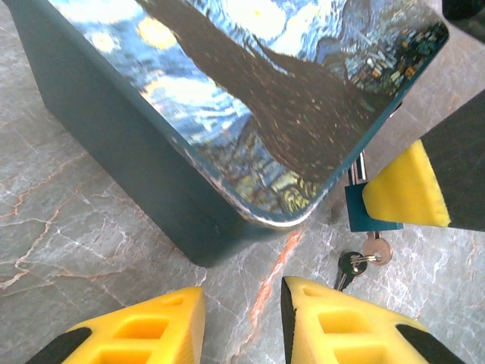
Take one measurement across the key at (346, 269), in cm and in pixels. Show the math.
Real size ≈ 1.2 cm
Edge pixels: (338, 260), (353, 277)
Size in the image = sqrt((353 - 338)^2 + (277 - 260)^2) = 23 px
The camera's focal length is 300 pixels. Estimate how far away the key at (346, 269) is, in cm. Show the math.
Distance = focal length * real size / size in the image = 300 * 1.2 / 23 = 15.7 cm
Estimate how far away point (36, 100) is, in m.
0.144
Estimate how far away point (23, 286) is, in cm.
11.2
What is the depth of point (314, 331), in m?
0.062
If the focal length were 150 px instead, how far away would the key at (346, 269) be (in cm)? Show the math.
Distance = focal length * real size / size in the image = 150 * 1.2 / 23 = 7.8 cm
